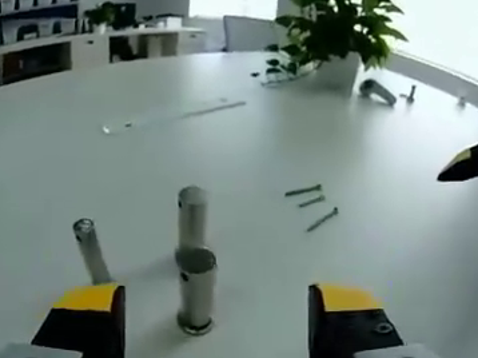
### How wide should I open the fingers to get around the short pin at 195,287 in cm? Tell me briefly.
1.8 cm or so.

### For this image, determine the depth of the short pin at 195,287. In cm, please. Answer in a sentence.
Its depth is about 13.8 cm.

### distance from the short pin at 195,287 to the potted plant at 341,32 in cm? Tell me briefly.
About 81.1 cm.

